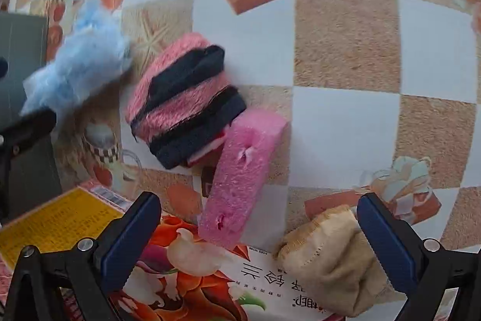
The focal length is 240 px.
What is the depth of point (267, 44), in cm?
13.8
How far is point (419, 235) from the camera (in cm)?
13.9
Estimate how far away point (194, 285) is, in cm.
11.2
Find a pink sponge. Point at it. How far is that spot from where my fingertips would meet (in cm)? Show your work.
Where the fingertips would meet: at (260, 190), depth ≈ 12.9 cm
Pink sponge: at (254, 134), depth ≈ 10.4 cm
Forward = object depth − fingertip depth = 10.4 − 12.9 = -2.5 cm
Right of the fingertips ≈ -0.3 cm
Down from the fingertips ≈ -3.3 cm
Total distance = √(forward² + right² + down²) = √((-2.5)² + (-0.3)² + (-3.3)²) = 4.2 cm
